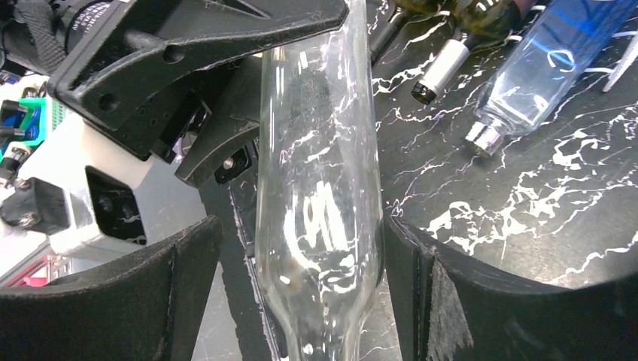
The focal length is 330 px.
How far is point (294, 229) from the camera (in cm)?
14.2
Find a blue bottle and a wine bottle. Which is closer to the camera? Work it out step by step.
Blue bottle: at (572, 30), depth ≈ 28.6 cm
Wine bottle: at (486, 19), depth ≈ 33.6 cm
Compare the depths: 28.6 < 33.6
Closer to the camera: blue bottle
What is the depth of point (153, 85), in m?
0.140
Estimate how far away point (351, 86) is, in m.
0.162
